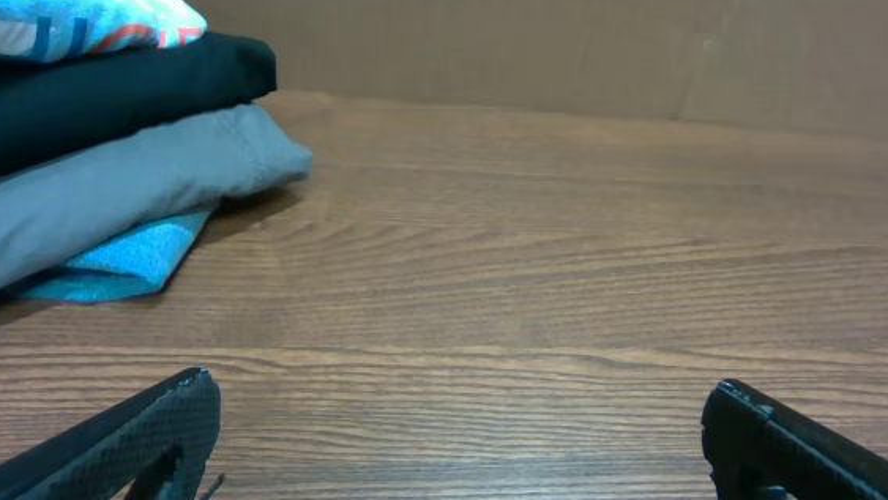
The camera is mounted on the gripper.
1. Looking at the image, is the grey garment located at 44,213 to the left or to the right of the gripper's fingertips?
left
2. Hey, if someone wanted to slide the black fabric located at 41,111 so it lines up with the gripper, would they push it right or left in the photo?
right
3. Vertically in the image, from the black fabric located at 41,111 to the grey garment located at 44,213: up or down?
down
